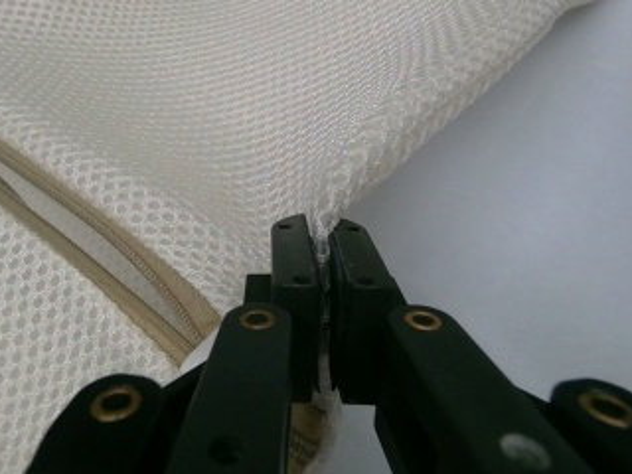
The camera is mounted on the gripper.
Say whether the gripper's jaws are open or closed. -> closed, pinching fabric
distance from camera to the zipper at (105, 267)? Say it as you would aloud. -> Ten centimetres.
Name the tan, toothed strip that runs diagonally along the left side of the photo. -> a zipper
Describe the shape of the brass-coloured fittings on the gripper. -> round rings
